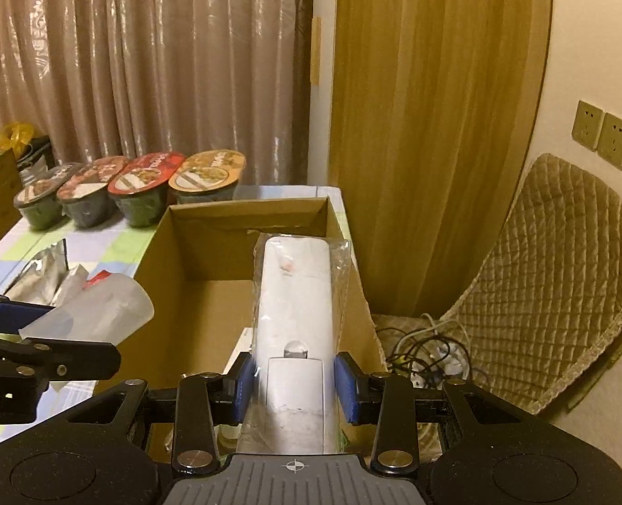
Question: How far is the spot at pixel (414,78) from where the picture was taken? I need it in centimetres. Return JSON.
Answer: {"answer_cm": 61.5}

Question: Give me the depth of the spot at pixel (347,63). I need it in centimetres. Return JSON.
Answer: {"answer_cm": 60.1}

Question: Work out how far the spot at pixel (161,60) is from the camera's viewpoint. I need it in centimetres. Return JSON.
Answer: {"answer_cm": 118.0}

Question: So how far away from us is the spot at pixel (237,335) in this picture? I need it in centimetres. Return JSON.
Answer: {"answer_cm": 40.8}

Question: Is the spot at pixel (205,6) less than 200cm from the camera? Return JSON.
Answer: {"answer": true}

